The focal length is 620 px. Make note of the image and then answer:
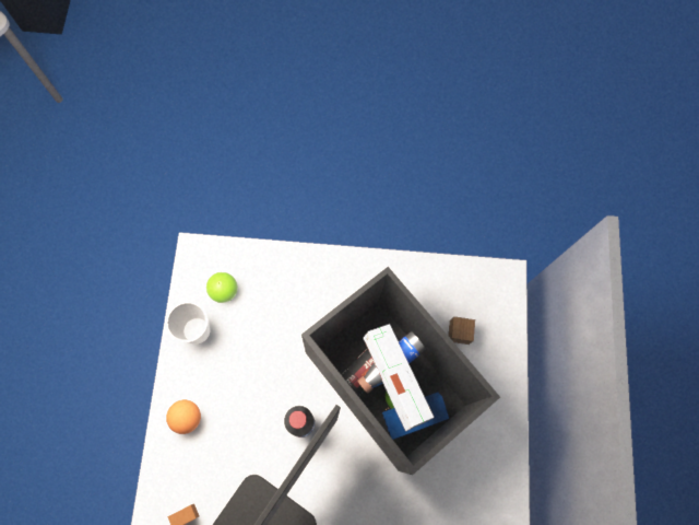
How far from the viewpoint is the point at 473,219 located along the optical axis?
2342 mm

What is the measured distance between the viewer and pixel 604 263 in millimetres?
1116

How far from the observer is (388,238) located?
2.308 metres

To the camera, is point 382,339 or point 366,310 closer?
point 382,339

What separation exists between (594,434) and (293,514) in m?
0.580

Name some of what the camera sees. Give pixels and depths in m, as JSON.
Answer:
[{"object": "ball", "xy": [182, 417], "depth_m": 1.178}, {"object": "block", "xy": [461, 330], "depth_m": 1.266}, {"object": "cup", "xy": [188, 323], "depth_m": 1.294}, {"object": "box", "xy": [398, 377], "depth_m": 1.082}]

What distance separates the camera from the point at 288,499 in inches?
47.00

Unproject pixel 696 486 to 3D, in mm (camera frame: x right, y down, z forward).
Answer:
(1171, 754, 2083)

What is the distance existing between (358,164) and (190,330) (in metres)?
1.276

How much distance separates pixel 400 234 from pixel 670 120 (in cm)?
121.5

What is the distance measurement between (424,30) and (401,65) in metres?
0.200

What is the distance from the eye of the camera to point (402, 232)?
91.25 inches

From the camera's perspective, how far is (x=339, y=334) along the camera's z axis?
4.261 feet

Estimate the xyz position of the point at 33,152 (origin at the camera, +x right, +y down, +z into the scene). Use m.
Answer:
(-1.212, -0.421, 2.365)

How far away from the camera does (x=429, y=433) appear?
4.085 ft

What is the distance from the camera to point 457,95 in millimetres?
2498

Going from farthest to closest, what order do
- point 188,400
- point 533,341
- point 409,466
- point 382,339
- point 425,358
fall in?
1. point 533,341
2. point 425,358
3. point 188,400
4. point 382,339
5. point 409,466

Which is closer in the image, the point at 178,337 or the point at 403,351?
the point at 403,351
